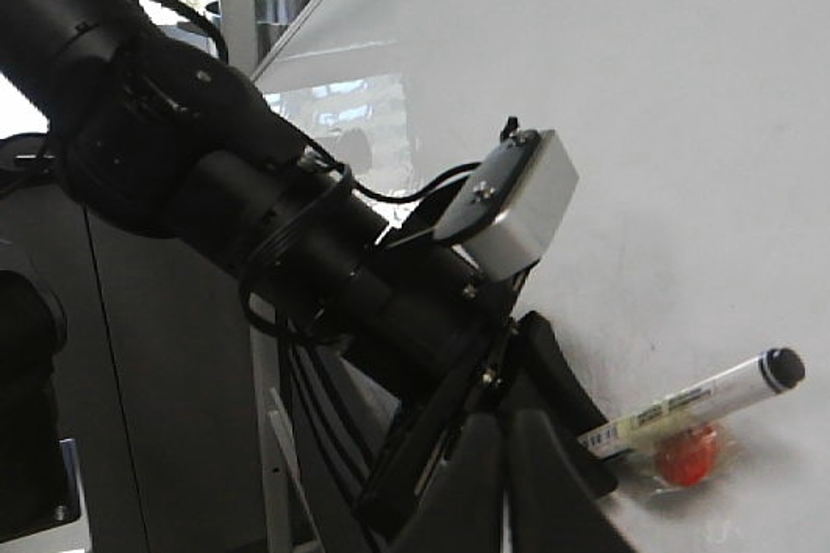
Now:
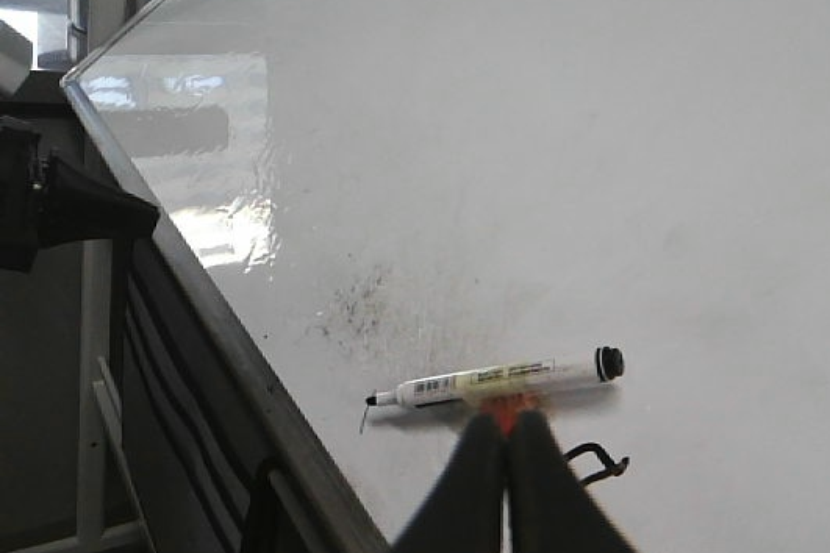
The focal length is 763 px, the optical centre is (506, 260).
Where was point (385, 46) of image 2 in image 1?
[525, 53]
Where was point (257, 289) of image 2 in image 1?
hidden
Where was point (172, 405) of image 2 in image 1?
[342, 447]
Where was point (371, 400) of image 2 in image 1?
hidden
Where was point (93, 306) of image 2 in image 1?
[261, 339]
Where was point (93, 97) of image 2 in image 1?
hidden
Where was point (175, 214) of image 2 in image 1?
hidden
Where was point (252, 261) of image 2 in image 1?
hidden
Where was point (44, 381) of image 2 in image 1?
[225, 413]
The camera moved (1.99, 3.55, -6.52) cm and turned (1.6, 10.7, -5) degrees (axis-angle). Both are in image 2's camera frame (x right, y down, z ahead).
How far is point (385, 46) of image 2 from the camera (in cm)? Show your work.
Same point in image 1: (525, 53)
Lens distortion: small
Corrected for the turn = (525, 53) rotated by (-1.6, -10.7, 5) degrees = (399, 70)
Shift in y = 70 - 46 = 24 px
Pixels from centre = 70 - 260 = -190 px
Depth = (focal length × move down - pixels from centre × move ahead) / shift = (763 × 3.55 - (-190) × (-6.52)) / 24 = (2708.65 - 1238.8) / 24 = 1469.85 / 24 = 61.2 cm
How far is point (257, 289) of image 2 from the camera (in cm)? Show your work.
Same point in image 1: hidden, so can't triangulate
Estimated depth ≈ 51.6 cm
